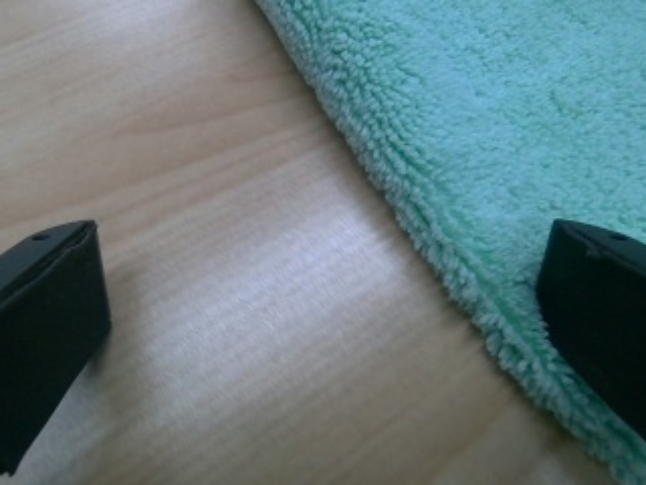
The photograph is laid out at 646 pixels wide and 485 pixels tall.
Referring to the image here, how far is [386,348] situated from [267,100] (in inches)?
2.82

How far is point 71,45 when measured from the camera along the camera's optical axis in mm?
120

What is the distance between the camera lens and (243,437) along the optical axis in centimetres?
8.6

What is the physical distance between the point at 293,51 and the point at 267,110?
0.018 m

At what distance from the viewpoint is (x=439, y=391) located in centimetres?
9.3

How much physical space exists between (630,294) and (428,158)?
0.044m

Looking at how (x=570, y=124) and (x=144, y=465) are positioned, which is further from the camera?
(x=570, y=124)

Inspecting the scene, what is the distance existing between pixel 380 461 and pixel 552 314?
4.3cm

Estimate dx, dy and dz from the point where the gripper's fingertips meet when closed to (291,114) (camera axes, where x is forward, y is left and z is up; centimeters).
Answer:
(0.5, 1.1, 3.6)

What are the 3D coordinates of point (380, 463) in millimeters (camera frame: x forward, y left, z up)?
(87, -11, -43)

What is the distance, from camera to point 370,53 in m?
0.100

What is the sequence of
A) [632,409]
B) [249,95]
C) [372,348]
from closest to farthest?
1. [632,409]
2. [372,348]
3. [249,95]

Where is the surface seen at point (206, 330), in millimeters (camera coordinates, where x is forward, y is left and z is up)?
(93, 25, -19)

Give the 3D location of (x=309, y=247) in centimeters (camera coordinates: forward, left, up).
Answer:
(10.3, 0.3, -0.1)

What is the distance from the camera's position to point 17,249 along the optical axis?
6.8 centimetres

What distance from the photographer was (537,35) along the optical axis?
11.8 centimetres

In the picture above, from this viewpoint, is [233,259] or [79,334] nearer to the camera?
[79,334]

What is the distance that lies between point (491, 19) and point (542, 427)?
10.1 centimetres

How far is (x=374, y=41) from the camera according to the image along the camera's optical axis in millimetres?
102

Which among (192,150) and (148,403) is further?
(192,150)

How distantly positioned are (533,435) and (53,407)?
0.090m

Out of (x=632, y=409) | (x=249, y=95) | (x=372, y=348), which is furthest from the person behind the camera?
(x=249, y=95)

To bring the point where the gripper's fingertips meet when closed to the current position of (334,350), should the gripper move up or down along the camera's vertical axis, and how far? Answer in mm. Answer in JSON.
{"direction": "down", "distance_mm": 21}

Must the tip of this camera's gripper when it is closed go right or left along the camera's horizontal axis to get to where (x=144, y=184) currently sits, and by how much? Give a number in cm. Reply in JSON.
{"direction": "left", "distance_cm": 4.6}

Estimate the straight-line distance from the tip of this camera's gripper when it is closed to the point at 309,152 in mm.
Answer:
26

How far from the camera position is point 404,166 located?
9.4 centimetres

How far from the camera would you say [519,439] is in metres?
0.091
